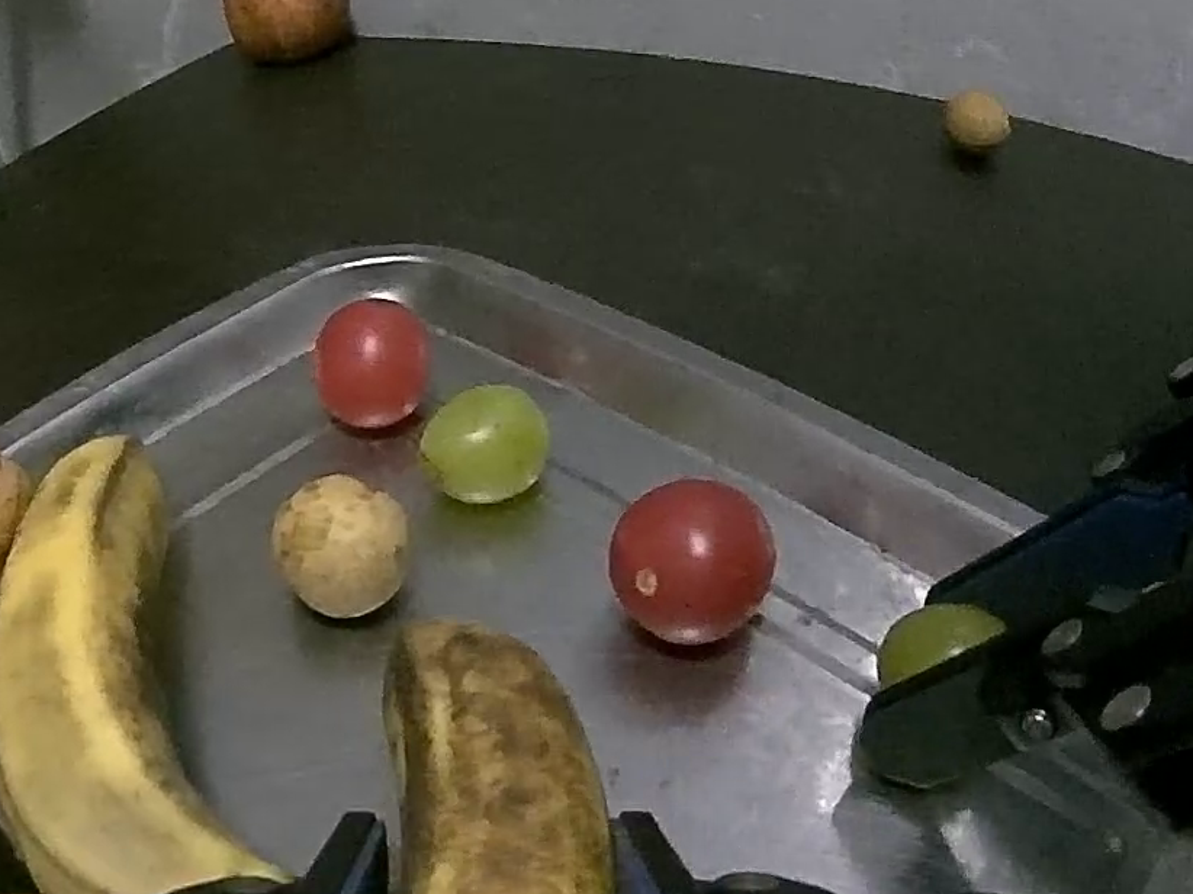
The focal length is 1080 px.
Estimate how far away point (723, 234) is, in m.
0.33
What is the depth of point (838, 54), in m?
0.44
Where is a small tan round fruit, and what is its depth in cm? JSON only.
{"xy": [338, 537], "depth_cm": 20.2}
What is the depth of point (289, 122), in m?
0.43
